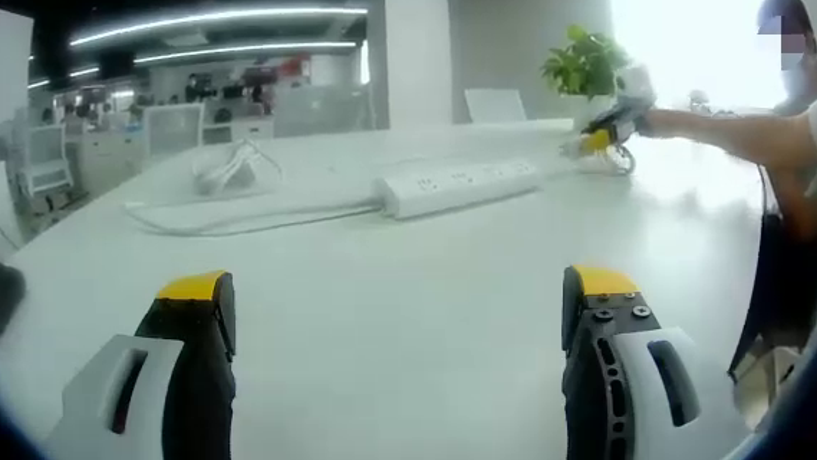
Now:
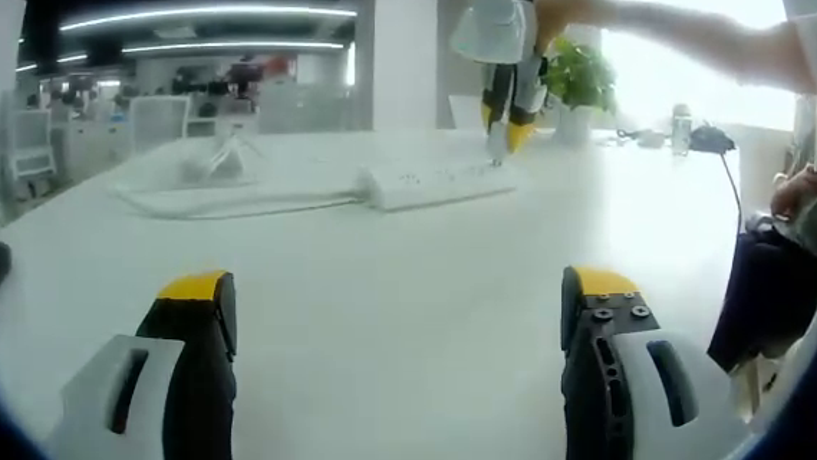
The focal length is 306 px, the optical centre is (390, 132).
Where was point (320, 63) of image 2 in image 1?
[334, 63]
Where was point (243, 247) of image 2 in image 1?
[255, 265]
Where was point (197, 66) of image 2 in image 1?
[211, 72]
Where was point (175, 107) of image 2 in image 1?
[189, 115]
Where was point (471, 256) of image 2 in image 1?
[490, 266]
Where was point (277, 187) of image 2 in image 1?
[291, 197]
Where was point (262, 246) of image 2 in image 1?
[274, 262]
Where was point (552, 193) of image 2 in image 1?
[572, 191]
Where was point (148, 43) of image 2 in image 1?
[159, 52]
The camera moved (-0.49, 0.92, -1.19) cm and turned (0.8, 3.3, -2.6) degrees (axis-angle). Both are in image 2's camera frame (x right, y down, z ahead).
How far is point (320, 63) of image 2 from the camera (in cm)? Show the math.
In image 1: (334, 63)
Lens distortion: small
Without the rotation = (334, 63) rotated by (-0.8, -3.3, 2.6) degrees = (319, 64)
Parallax in x = 319 - 320 = -1 px, too small to triangulate
Depth ≈ 441.7 cm
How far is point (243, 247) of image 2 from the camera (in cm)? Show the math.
In image 1: (255, 265)
Lens distortion: too large to triangulate
Depth ≈ 20.6 cm
